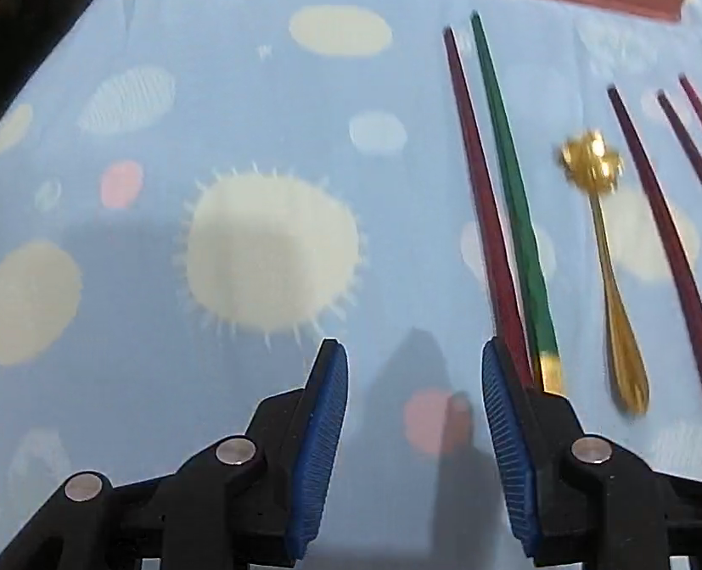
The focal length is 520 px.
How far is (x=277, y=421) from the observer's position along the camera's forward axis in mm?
94

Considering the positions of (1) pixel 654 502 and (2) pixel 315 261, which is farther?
(2) pixel 315 261

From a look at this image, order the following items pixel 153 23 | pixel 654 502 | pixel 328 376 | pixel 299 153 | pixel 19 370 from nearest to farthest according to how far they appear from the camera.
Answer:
pixel 654 502 < pixel 328 376 < pixel 19 370 < pixel 299 153 < pixel 153 23

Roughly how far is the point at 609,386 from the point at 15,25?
637 millimetres

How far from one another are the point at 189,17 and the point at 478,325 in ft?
0.732

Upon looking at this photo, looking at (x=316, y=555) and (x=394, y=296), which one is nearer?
(x=316, y=555)

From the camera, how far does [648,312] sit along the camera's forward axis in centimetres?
16.5

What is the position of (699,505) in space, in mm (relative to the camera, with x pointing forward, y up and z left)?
(66, -38, -54)

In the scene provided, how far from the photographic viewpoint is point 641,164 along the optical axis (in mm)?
202

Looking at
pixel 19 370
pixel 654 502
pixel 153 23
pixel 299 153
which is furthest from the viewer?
pixel 153 23

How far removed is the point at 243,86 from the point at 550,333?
6.54 inches

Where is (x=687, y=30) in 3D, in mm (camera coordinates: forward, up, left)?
(276, 173, -232)

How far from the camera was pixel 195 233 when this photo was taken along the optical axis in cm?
17.9

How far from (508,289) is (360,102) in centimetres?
10.6

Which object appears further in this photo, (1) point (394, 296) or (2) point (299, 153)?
(2) point (299, 153)

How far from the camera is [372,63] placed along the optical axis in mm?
232

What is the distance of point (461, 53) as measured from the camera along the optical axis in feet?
0.784

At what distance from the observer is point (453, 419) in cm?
14.8

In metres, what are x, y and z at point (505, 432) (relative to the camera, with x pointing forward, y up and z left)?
(0.097, -0.030, -0.030)

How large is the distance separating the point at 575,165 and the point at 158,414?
179mm

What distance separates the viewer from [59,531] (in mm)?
64

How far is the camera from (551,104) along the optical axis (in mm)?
221

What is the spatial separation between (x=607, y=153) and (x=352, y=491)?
0.160m
